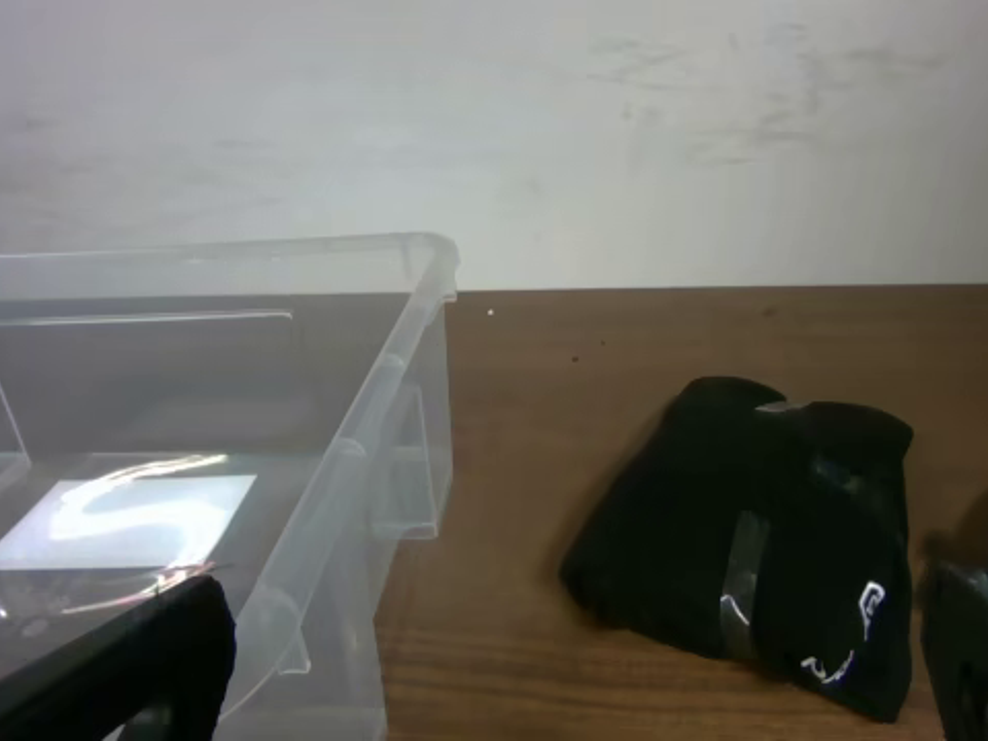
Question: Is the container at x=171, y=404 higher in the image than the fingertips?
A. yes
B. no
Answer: A

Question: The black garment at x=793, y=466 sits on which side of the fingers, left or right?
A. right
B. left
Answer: A

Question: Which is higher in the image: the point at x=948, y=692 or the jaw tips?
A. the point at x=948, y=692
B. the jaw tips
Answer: B

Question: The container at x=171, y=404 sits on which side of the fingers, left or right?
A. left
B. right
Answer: A

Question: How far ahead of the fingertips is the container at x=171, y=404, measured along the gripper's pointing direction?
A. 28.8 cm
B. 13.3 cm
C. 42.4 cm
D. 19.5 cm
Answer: A

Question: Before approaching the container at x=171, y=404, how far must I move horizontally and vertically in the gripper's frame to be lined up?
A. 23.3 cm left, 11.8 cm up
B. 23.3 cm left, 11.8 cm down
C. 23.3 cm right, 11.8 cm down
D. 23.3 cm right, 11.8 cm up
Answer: B

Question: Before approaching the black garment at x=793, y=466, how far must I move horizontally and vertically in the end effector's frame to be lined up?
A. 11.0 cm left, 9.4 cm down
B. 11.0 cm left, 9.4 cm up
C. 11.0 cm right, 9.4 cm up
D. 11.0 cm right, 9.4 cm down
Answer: D

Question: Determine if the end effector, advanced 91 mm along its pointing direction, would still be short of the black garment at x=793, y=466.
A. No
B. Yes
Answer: B

